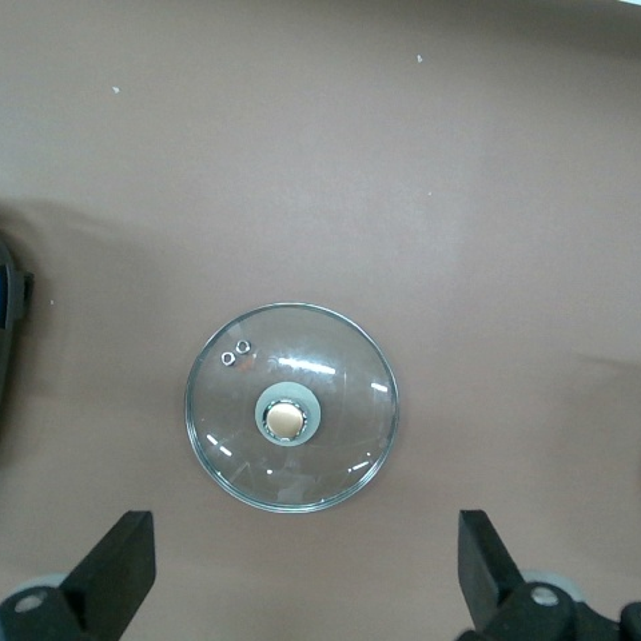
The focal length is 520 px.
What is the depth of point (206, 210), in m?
0.578
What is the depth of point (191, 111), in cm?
57.1
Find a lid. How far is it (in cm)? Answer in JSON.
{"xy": [293, 397], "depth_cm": 55.7}
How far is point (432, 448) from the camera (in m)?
0.593
